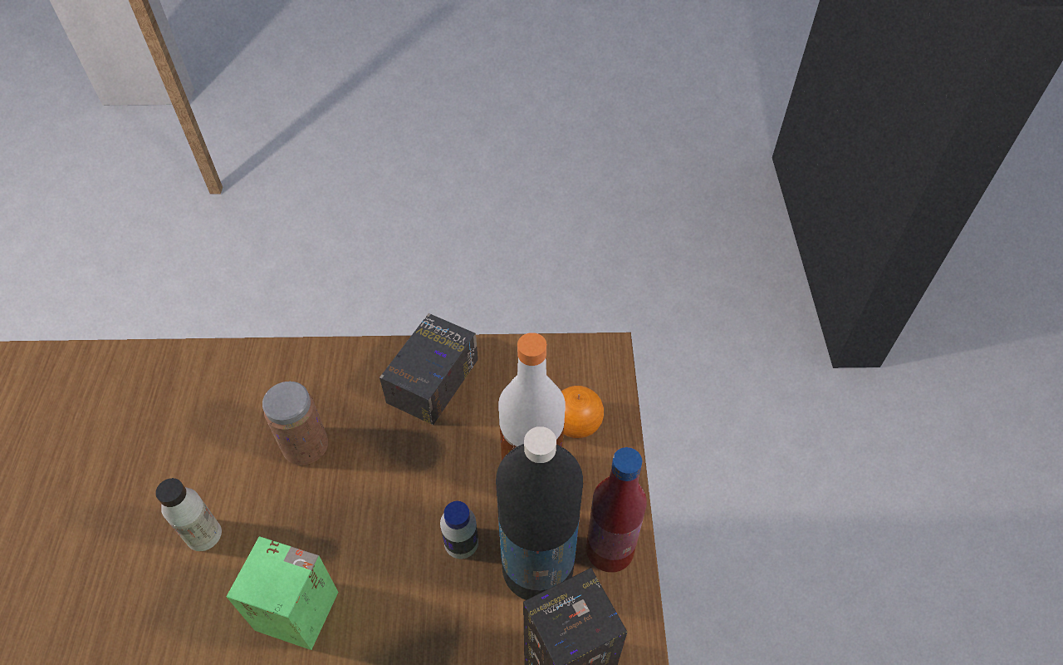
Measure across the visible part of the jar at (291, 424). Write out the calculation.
Actual span: about 5.9 cm
Edges: (273, 433), (317, 412)
Apparent span = sqrt((317 - 273)^2 + (433 - 412)^2) = 49 px
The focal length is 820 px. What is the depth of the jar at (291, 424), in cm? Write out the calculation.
Distance from the camera = focal length * actual span / apparent span = 820 * 5.9 / 49 = 98.7 cm
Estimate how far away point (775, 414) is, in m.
2.08
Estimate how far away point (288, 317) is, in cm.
226.8
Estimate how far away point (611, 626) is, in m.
0.76
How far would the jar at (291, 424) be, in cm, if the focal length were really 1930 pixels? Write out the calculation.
Distance from the camera = focal length * actual span / apparent span = 1930 * 5.9 / 49 = 232.4 cm
